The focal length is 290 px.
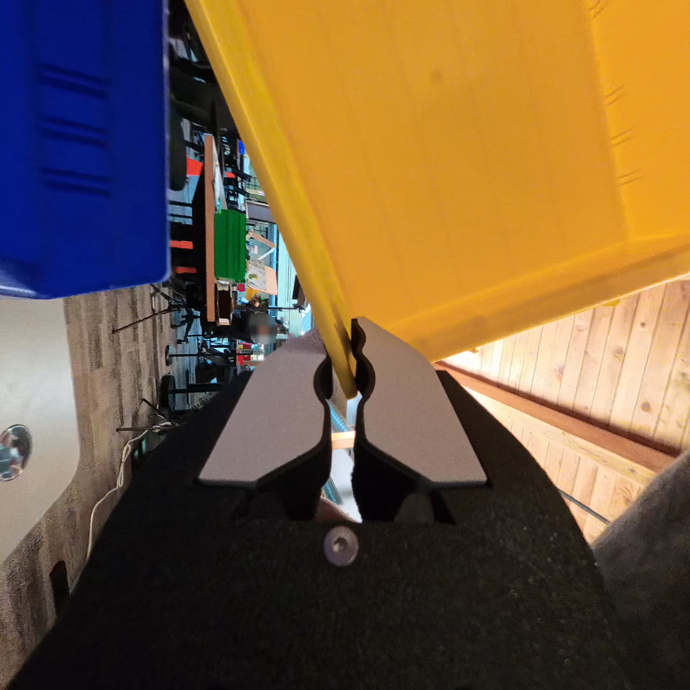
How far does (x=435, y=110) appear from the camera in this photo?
17.4 cm

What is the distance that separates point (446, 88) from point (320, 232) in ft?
0.365

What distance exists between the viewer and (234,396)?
84mm

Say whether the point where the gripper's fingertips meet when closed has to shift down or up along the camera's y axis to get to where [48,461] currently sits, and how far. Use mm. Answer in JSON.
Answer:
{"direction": "down", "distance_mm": 99}

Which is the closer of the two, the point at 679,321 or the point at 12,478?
the point at 12,478

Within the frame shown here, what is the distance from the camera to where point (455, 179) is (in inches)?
7.18

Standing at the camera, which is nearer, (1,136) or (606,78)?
(1,136)

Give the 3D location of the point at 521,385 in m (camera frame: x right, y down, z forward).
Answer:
(1.772, 0.408, 2.899)

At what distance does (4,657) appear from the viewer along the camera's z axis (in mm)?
1072

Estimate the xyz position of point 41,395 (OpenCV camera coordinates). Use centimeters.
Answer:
(-22.7, 3.8, 21.6)

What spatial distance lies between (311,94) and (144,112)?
9.0 cm

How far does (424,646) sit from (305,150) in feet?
0.694

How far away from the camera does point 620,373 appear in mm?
2135

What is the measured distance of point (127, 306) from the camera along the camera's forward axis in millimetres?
2196

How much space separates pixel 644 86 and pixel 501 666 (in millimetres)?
266

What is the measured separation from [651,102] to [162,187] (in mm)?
273

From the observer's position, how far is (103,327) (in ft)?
5.997

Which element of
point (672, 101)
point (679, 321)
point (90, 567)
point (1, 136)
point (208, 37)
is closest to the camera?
point (90, 567)

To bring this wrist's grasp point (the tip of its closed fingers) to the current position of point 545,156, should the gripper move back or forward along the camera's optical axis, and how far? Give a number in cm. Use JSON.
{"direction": "forward", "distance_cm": 3.9}

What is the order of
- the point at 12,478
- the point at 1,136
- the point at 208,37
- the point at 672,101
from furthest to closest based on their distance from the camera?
the point at 12,478 → the point at 672,101 → the point at 1,136 → the point at 208,37

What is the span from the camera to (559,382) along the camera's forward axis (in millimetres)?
2555

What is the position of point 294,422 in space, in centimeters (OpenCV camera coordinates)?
(-1.3, 2.1, 7.6)

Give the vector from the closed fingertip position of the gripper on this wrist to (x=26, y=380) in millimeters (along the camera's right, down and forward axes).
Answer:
(-221, 34, 59)

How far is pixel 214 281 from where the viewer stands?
4.070 ft

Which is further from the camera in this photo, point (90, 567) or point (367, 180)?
point (367, 180)

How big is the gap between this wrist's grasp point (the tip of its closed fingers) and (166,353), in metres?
3.727

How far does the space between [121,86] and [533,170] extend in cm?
23.5
